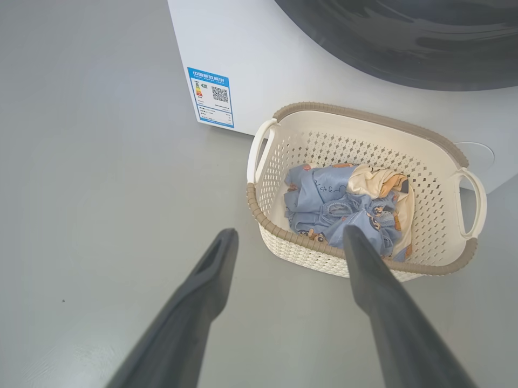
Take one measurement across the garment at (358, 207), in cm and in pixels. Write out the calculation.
Actual span ≈ 20.3 cm
Opposite edges: (287, 192), (411, 219)
Span in the image = √((411 − 287)² + (219 − 192)²) = 127 px
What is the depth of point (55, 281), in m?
0.355
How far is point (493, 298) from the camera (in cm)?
41.1
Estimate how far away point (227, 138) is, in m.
0.512
